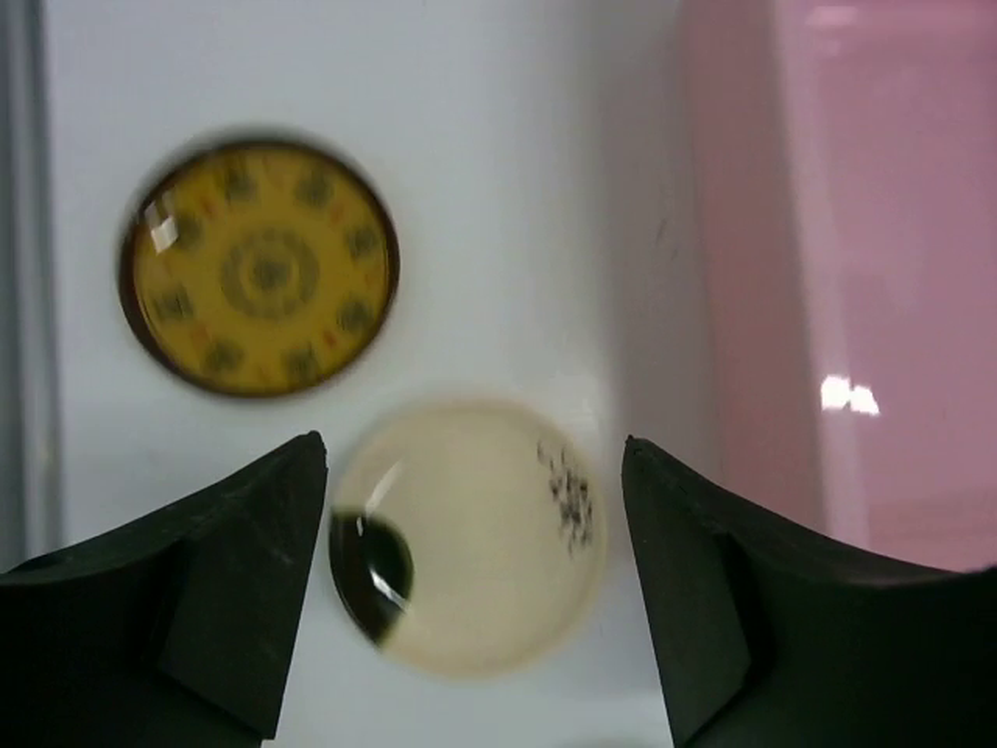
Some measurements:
Seen from the wrist camera, the cream plate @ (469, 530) is offset from the fingertips by 1.2 cm to the left.
The approach-axis offset between the TCP and the cream plate is 7.2 cm.
